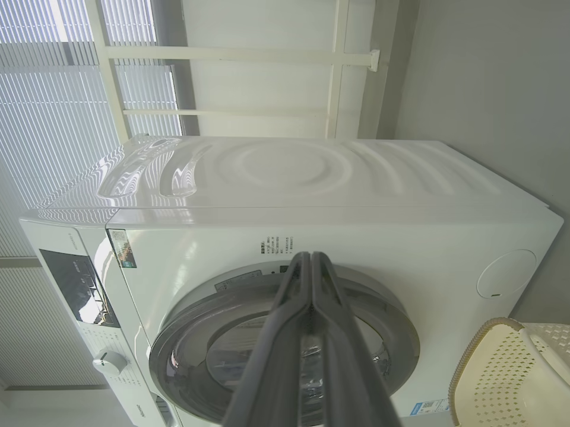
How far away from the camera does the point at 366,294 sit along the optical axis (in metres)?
0.417

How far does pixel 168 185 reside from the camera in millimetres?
527

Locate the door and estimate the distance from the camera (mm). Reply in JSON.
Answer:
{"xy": [401, 335], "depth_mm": 444}

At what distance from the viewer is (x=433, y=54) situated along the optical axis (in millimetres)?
916

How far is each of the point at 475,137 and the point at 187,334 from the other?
76.9 cm

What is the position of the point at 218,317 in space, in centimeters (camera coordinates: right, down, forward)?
(-9.9, 15.5, 42.6)

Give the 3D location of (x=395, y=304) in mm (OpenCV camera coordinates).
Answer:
(176, 146, 446)

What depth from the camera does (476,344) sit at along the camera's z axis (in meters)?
0.445

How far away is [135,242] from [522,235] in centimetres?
57.9

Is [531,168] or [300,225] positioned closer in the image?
[300,225]

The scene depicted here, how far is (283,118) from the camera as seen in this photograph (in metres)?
1.276

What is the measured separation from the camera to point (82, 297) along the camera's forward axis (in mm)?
478

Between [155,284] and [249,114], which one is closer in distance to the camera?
[155,284]

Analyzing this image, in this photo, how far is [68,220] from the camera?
414 millimetres

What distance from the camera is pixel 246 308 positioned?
0.424 m

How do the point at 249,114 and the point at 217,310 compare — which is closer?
the point at 217,310

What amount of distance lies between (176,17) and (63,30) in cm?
43.7

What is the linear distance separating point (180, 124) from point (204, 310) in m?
1.025
